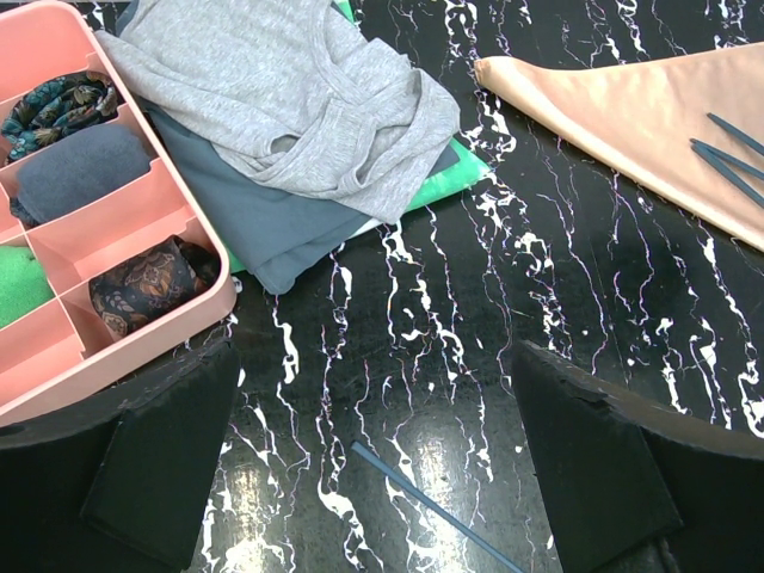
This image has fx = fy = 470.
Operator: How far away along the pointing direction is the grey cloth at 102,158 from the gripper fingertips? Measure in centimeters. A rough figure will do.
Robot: 22
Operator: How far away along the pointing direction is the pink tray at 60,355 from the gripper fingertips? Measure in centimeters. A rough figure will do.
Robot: 12
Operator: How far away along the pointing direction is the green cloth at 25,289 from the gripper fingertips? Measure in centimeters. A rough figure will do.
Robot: 13
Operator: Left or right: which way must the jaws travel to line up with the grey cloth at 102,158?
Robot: left
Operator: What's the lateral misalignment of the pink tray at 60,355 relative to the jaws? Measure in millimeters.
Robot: left 264
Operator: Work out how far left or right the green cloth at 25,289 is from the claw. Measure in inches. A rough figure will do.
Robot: left 10
